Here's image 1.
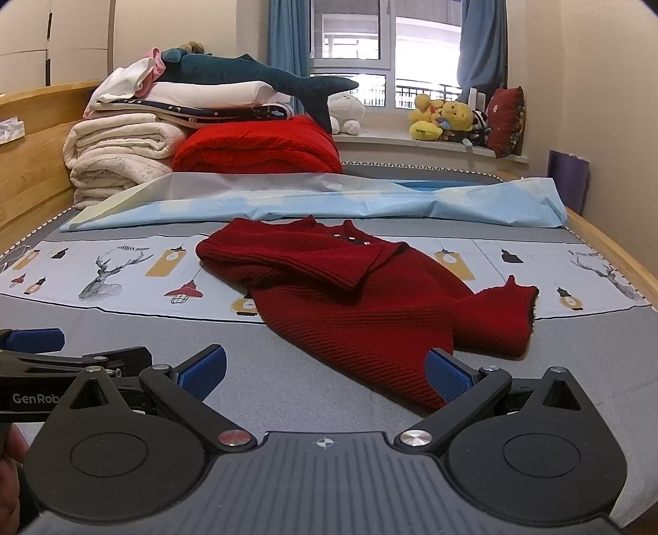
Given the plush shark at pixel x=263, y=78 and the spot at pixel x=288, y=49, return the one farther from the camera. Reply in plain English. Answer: Comparing how far the plush shark at pixel x=263, y=78 and the spot at pixel x=288, y=49 are from the camera, the farther is the spot at pixel x=288, y=49.
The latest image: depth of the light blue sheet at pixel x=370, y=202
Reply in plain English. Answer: The photo places the light blue sheet at pixel x=370, y=202 at a depth of 87.7 centimeters.
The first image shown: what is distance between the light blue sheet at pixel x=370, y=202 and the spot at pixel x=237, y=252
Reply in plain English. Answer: Measured point to point, the light blue sheet at pixel x=370, y=202 and the spot at pixel x=237, y=252 are 49.5 centimeters apart.
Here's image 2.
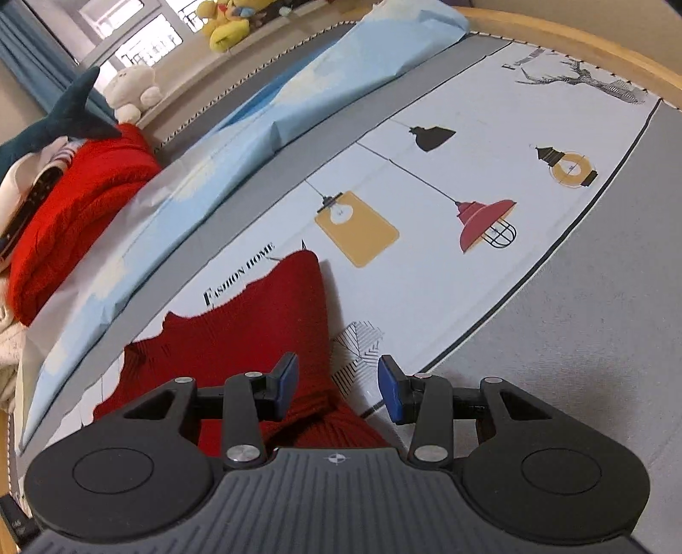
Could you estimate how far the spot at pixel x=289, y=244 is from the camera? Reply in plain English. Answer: The distance between the lens and the spot at pixel x=289, y=244 is 40.0 centimeters.
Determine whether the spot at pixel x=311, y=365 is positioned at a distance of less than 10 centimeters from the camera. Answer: no
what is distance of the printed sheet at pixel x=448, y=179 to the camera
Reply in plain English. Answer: Seen from the camera, the printed sheet at pixel x=448, y=179 lies at a depth of 33.9 centimeters.
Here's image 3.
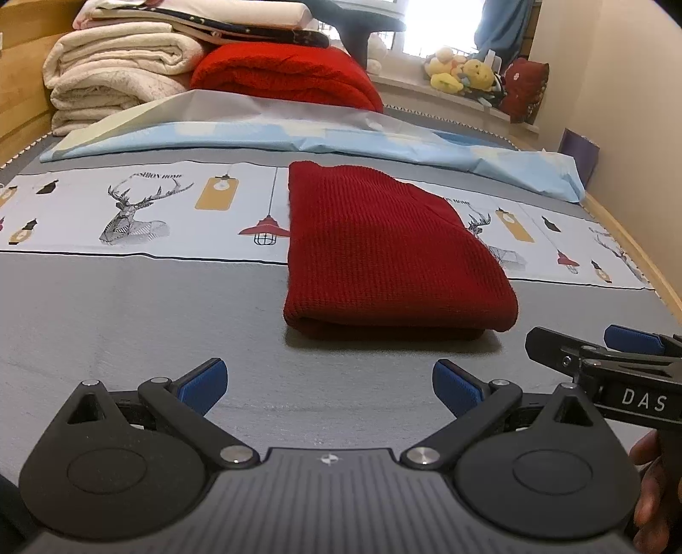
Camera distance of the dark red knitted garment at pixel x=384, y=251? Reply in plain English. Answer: The estimated depth of the dark red knitted garment at pixel x=384, y=251 from the camera is 32.9 centimeters.
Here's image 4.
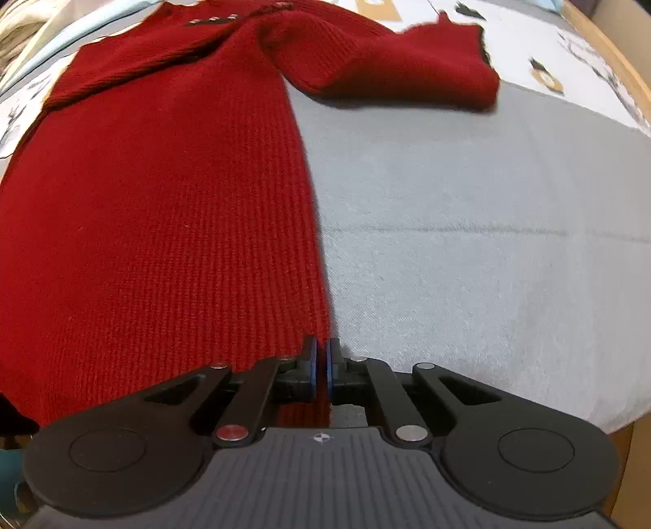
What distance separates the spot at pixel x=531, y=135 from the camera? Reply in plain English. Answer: The camera is separated from the spot at pixel x=531, y=135 by 23.5 centimeters.
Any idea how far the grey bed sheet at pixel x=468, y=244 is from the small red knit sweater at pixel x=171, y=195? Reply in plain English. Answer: The straight-line distance between the grey bed sheet at pixel x=468, y=244 and the small red knit sweater at pixel x=171, y=195 is 22.4 centimeters.
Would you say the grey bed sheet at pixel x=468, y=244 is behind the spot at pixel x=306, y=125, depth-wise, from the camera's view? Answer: no
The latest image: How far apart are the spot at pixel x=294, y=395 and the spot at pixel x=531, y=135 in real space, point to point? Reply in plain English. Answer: The distance from the spot at pixel x=294, y=395 to the spot at pixel x=531, y=135 is 32.3 centimeters.
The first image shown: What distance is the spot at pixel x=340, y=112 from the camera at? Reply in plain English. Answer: The camera's distance to the spot at pixel x=340, y=112 comes out to 135.7 centimeters.
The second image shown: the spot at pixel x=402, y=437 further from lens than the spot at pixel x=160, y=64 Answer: no
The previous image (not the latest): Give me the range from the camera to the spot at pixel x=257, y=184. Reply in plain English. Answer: Measured from the camera, the spot at pixel x=257, y=184 is 57.4 centimeters away.
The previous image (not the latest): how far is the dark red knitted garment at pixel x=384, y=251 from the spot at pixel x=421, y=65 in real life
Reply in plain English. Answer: The actual distance between the spot at pixel x=421, y=65 and the dark red knitted garment at pixel x=384, y=251 is close to 210.5 centimeters.
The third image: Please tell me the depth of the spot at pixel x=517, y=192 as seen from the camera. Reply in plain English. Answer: Relative to the camera, the spot at pixel x=517, y=192 sits at a depth of 78.4 centimeters.
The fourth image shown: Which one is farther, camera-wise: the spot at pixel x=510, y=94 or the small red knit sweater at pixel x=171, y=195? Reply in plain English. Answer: Between the spot at pixel x=510, y=94 and the small red knit sweater at pixel x=171, y=195, the object deeper in the scene is the spot at pixel x=510, y=94.
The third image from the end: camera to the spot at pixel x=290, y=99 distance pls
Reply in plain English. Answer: Judging by eye, the spot at pixel x=290, y=99 is 55.6 centimeters from the camera.
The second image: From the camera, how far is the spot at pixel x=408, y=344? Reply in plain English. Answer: From the lens, the spot at pixel x=408, y=344 is about 27.0 centimeters away.
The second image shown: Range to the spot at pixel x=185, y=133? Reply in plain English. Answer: The range from the camera to the spot at pixel x=185, y=133 is 90.9 centimeters.
